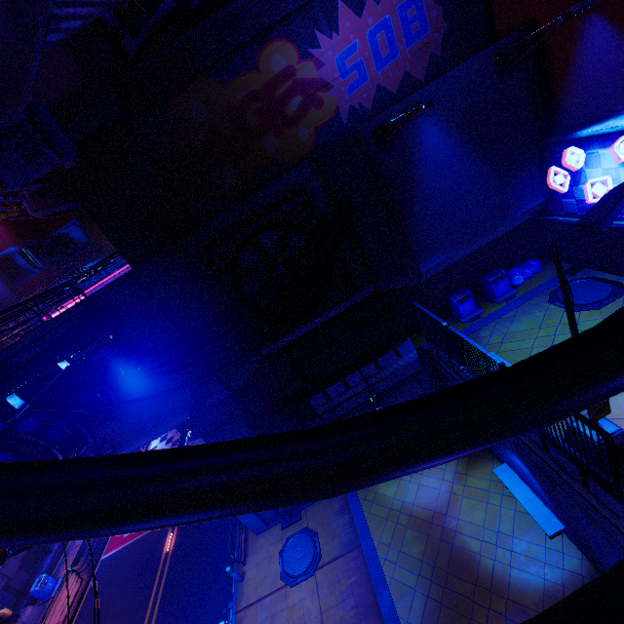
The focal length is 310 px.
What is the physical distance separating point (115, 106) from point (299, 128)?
6.15m

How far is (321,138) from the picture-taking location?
1185cm

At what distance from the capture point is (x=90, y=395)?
823 cm

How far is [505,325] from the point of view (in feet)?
41.1

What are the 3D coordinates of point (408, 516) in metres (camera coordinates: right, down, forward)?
(3.88, 8.26, 12.61)

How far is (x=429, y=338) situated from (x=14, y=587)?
28.9m

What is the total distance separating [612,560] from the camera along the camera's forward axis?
7527mm

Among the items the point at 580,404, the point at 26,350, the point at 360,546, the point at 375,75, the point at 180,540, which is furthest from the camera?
the point at 180,540

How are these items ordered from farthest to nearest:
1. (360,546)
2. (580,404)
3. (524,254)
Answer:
(524,254), (360,546), (580,404)

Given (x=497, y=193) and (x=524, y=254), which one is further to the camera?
(x=524, y=254)

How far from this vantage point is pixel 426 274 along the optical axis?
12.2 metres

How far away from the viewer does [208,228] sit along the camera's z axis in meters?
11.4

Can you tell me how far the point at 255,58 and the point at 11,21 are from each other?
12923 millimetres

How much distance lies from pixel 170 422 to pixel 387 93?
15.2 m

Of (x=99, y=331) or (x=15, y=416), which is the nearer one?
(x=15, y=416)

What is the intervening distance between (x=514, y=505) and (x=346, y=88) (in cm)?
1622

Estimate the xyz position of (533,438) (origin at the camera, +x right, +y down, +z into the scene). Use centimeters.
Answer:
(571, 325, 803)

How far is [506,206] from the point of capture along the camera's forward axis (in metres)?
11.4

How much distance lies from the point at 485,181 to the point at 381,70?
218 inches

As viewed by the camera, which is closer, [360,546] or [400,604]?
[400,604]

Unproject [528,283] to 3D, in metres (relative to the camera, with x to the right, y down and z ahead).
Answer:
(9.65, -1.28, 13.88)

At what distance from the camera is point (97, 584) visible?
60.4 feet

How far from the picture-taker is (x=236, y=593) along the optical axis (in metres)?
13.7
